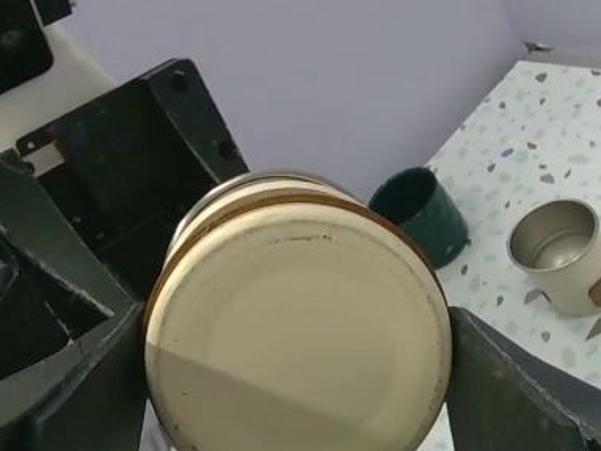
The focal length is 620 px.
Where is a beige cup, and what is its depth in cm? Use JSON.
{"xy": [559, 245], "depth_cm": 56.1}
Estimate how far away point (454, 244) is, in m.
0.680
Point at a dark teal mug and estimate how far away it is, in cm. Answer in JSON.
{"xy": [426, 208], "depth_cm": 64.0}
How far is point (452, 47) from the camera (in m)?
0.833
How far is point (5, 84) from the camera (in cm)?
22.6
